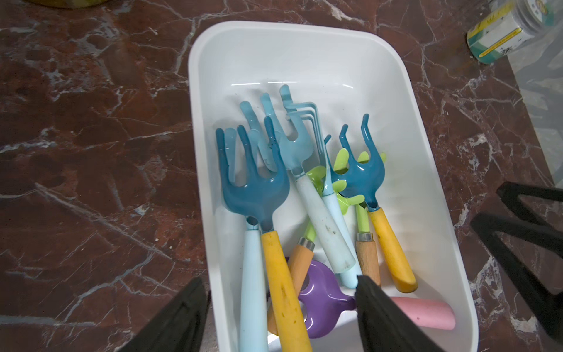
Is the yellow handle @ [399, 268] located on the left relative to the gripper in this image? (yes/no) no
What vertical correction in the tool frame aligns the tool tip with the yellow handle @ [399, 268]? down 12 centimetres
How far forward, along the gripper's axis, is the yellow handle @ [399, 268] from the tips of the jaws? 10 centimetres
